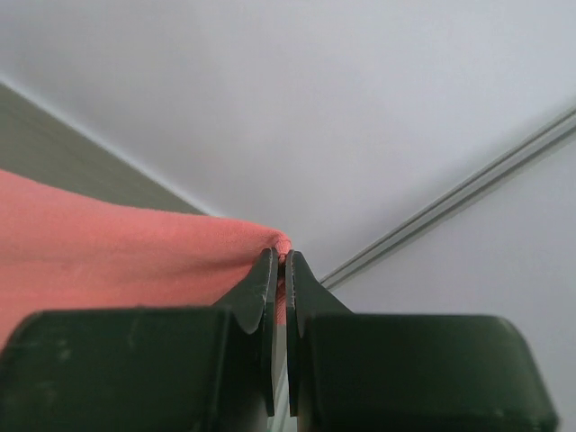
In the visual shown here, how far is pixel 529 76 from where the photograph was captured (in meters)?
0.474

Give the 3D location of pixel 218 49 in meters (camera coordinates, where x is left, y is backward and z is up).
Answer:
(0.113, -0.557, 0.263)

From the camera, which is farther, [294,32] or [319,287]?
[294,32]

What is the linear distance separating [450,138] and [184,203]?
1.770 ft

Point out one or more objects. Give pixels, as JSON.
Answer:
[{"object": "cloth", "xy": [108, 243]}]

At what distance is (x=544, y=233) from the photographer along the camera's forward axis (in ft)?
1.459

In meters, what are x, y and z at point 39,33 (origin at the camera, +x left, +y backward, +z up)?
(0.442, -0.617, 0.321)

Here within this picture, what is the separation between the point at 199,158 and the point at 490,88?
52.6 centimetres

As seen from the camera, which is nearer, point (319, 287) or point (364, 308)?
point (319, 287)

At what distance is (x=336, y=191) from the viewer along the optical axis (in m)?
0.689

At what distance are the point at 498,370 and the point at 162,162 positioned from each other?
788mm

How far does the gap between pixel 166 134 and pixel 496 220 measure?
23.86 inches

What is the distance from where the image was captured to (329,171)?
0.661 meters

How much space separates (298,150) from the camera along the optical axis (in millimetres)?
647

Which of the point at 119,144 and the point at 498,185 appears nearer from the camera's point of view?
the point at 498,185

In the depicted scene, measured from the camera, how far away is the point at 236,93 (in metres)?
0.600

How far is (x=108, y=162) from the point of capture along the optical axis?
0.723 meters

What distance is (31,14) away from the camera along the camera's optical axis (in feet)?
1.955
